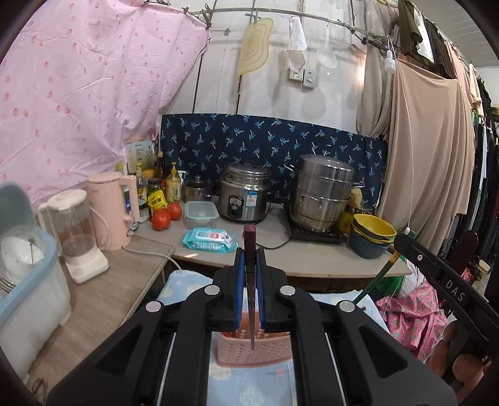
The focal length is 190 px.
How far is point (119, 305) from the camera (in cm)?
33.8
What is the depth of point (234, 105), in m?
1.093
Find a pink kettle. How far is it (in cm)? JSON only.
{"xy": [104, 188], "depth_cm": 45.3}
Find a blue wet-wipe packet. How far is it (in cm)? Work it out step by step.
Pixel: (215, 240)
Edge pixels: (184, 237), (236, 242)
Span in the image = sqrt((236 - 184)^2 + (242 - 237)^2) = 52 px
Real span: about 20.1 cm
Depth = focal length * real span / span in the image = 190 * 20.1 / 52 = 73.4 cm
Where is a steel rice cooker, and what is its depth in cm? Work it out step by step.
Pixel: (245, 184)
Edge pixels: (219, 190), (268, 193)
Span in the image = sqrt((268 - 219)^2 + (193 - 190)^2) = 49 px
Real span: about 22.9 cm
Depth = focal length * real span / span in the image = 190 * 22.9 / 49 = 88.8 cm
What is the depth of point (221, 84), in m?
1.049
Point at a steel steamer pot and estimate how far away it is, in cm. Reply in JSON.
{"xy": [323, 184], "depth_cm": 74.1}
